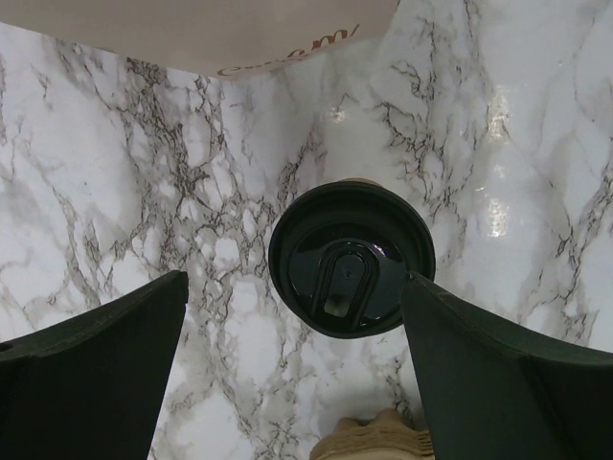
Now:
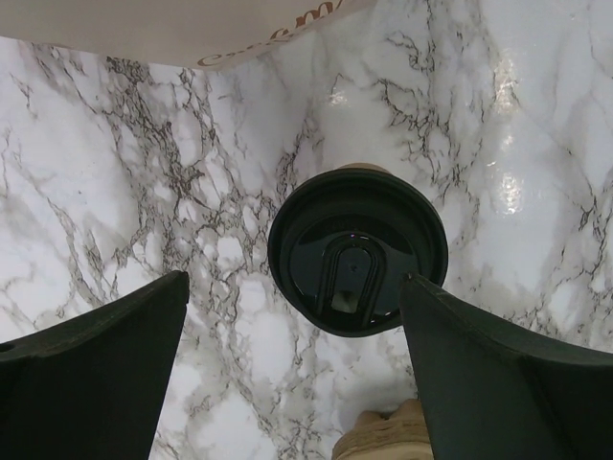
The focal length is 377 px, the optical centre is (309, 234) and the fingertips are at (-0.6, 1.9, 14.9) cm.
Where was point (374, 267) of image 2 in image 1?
[367, 274]
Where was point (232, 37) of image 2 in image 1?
[251, 51]
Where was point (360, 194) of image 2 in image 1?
[359, 205]
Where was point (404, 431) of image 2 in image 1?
[381, 437]
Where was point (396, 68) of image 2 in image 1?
[398, 93]
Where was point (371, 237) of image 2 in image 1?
[366, 245]
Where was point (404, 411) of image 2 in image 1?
[382, 419]
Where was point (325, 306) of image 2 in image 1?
[318, 308]
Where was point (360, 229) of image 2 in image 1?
[357, 237]
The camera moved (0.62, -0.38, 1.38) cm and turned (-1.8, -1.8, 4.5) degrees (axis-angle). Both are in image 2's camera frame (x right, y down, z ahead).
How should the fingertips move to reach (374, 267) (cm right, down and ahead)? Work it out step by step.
Match in image 1: (367, 274)
Lens distortion: small
With the camera's turn undone = (367, 274) rotated by (1.8, 1.8, -4.5) degrees = (382, 257)
Disparity in y = 257 - 267 = -10 px
Pixels from centre = 257 - 234 = 23 px
Depth = (focal length × move down - pixels from centre × move ahead) / disparity = (377 × (-0.38) - 23 × 1.38) / (-10) = (-143.26 - 31.74) / (-10) = -175 / (-10) = 17.5 cm
Right of the camera = (x - centre x) × depth / focal length = (374 - 309) × 17.5 / 377 = 3.0 cm
Down from the camera = (y - centre y) × depth / focal length = (267 - 234) × 17.5 / 377 = 1.5 cm
From the fingertips = (right, down, depth) - fingertips = (3.0, 1.5, 17.5) - (-0.6, 1.9, 14.9) = (3.6, -0.4, 2.6) cm
Would closing now pinch that exact spot? no
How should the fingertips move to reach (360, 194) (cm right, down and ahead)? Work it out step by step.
Match in image 1: (359, 205)
Lens distortion: small
With the camera's turn undone = (359, 205) rotated by (1.8, 1.8, -4.5) degrees = (368, 189)
Disparity in x = 368 - 360 = 8 px, too small to triangulate
Depth ≈ 16.3 cm
Right of the camera = (x - centre x) × depth / focal length = (360 - 309) × 16.3 / 377 = 2.2 cm
Down from the camera = (y - centre y) × depth / focal length = (194 - 234) × 16.3 / 377 = -1.7 cm
From the fingertips = (right, down, depth) - fingertips = (2.2, -1.7, 16.3) - (-0.6, 1.9, 14.9) = (2.8, -3.6, 1.4) cm
Would closing now pinch that exact spot? no
